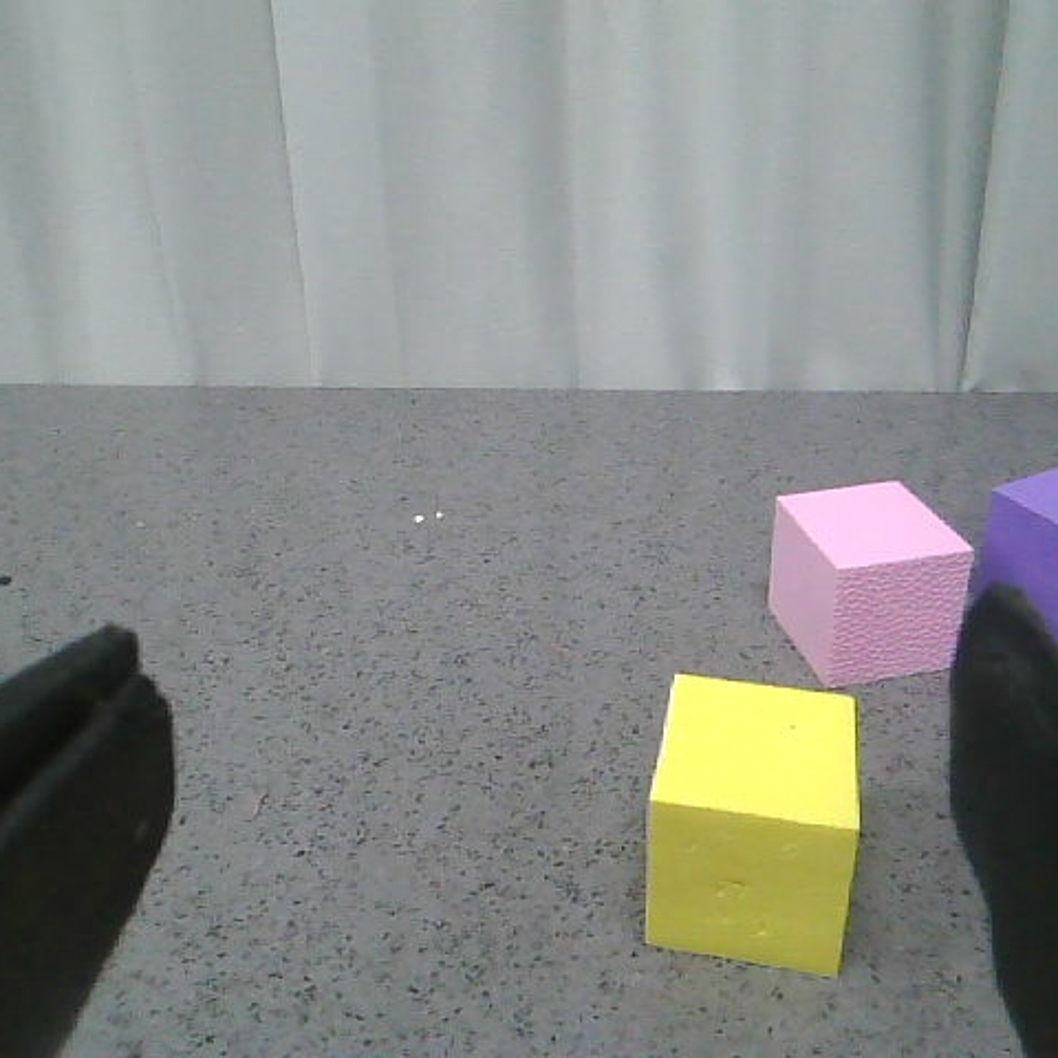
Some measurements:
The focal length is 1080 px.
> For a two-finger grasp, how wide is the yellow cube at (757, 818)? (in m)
0.059 metres
